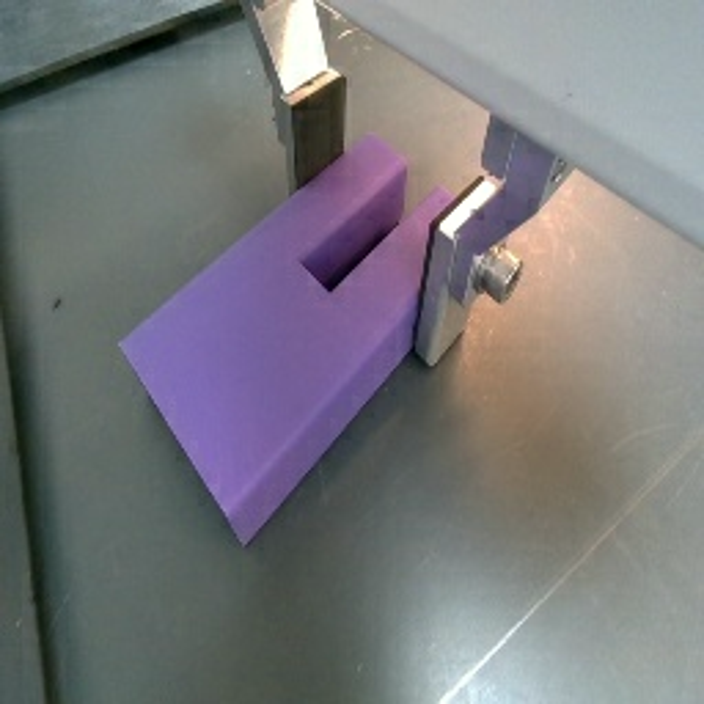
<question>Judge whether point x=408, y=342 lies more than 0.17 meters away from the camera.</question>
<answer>no</answer>
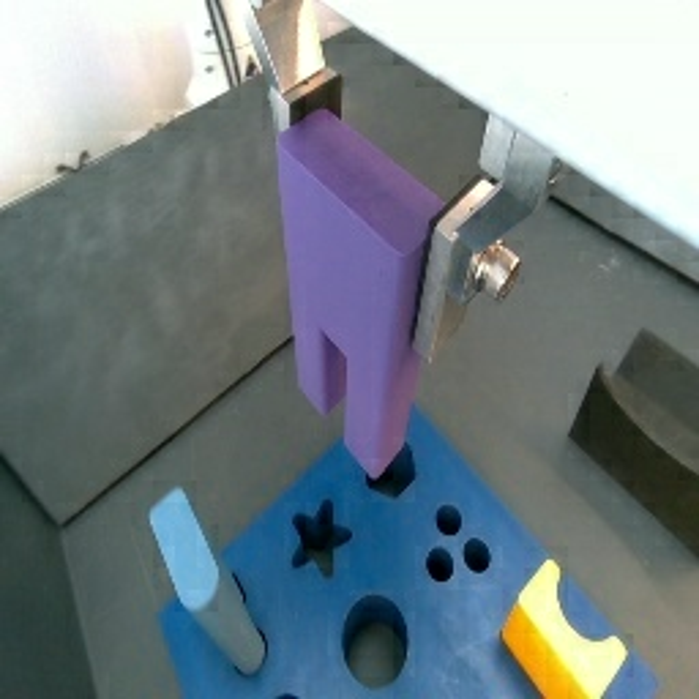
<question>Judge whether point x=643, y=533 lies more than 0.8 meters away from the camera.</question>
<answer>no</answer>
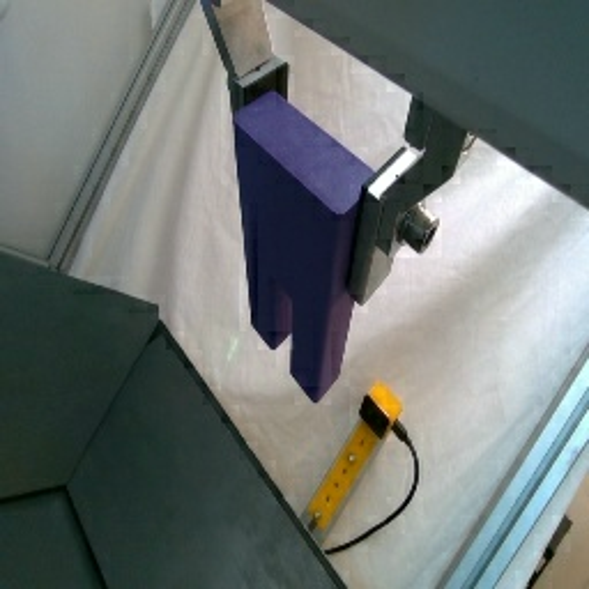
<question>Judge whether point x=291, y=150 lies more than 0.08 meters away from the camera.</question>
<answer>yes</answer>
